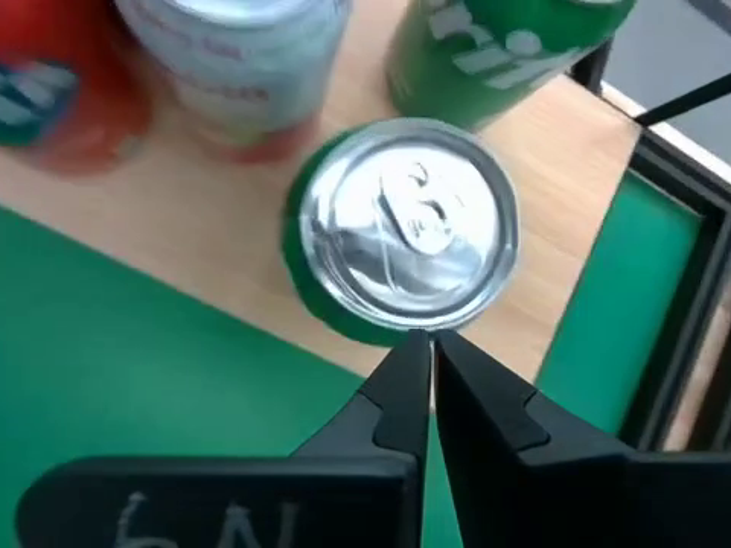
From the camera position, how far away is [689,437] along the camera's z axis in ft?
1.069

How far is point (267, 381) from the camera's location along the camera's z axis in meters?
0.280

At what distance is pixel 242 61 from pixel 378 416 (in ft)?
0.331

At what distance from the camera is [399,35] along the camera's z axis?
215mm

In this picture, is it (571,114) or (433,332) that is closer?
(433,332)

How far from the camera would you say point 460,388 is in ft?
0.261

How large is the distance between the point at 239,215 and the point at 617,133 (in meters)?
0.211

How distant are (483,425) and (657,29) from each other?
5.242ft

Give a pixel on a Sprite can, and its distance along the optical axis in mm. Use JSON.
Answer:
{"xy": [509, 44], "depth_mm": 154}

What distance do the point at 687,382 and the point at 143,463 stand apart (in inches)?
14.22

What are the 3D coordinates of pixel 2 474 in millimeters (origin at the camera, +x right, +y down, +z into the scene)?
(-180, 100, 256)

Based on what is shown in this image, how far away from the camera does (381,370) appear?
0.083 meters

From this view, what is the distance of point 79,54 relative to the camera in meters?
0.148

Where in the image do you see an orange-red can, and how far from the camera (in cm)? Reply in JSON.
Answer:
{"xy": [14, 76], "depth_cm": 13.0}

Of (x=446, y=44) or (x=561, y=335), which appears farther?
(x=561, y=335)

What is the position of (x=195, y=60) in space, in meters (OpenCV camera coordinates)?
(-0.043, -0.055, 0.129)

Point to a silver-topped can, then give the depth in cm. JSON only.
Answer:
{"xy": [238, 61], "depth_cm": 12.8}

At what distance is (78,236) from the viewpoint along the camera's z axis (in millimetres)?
223

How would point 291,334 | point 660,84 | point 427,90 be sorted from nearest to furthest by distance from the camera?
point 427,90 < point 291,334 < point 660,84

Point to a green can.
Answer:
[407, 229]

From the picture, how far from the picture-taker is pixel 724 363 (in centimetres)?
33.0
